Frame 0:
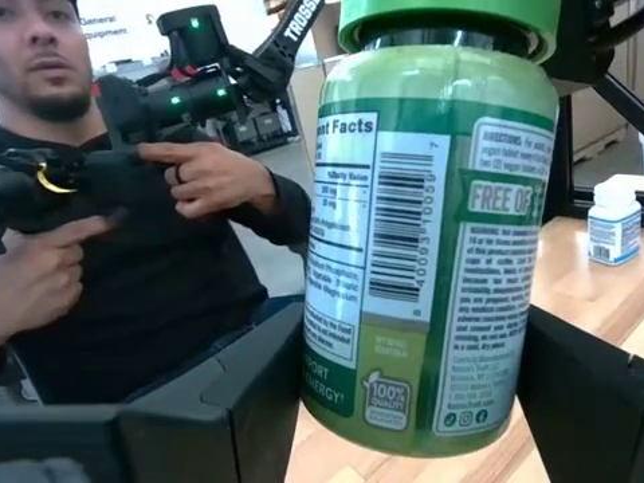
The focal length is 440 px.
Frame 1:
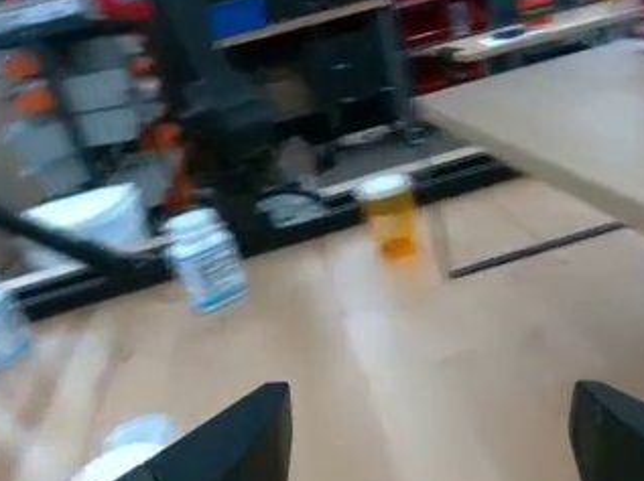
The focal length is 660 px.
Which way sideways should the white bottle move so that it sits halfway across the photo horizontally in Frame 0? left
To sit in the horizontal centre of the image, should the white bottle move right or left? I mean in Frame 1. right
